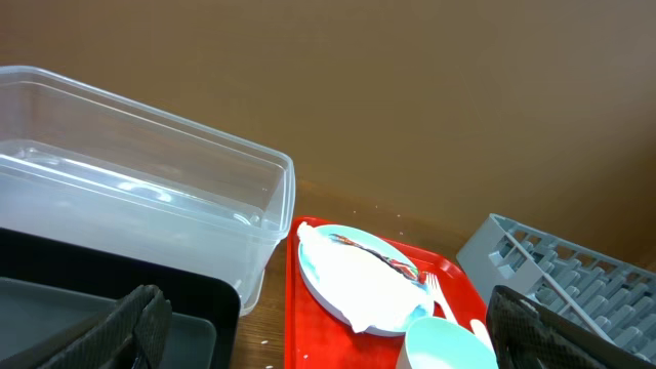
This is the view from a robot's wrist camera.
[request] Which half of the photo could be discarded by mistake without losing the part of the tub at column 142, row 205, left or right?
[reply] Right
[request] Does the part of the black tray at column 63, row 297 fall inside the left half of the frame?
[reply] Yes
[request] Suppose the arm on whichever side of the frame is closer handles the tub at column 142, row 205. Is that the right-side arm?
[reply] No
